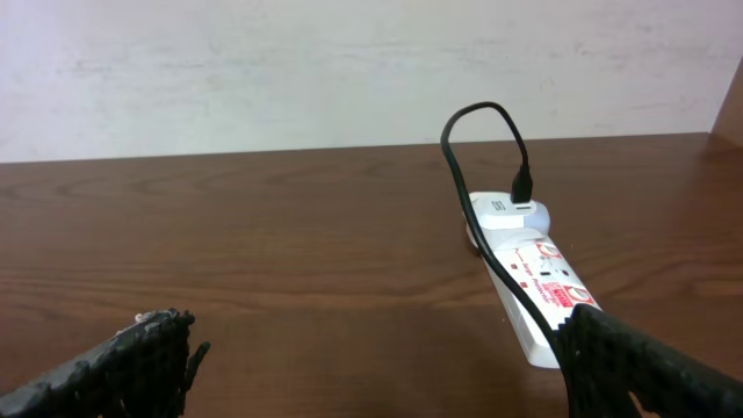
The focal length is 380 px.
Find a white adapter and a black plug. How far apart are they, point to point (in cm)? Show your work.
White adapter: pixel (514, 224), depth ~ 32.6 cm
Black plug: pixel (523, 186), depth ~ 34.0 cm
Offset across the image ~ 3.6 cm
Depth offset = 34.0 - 32.6 = 1.4 cm
Distance = sqrt(offset across the image**2 + depth offset**2) = sqrt(3.6**2 + 1.4**2) = 3.9 cm
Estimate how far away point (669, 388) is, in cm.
6.4
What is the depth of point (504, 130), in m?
0.602
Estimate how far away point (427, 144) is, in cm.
61.3
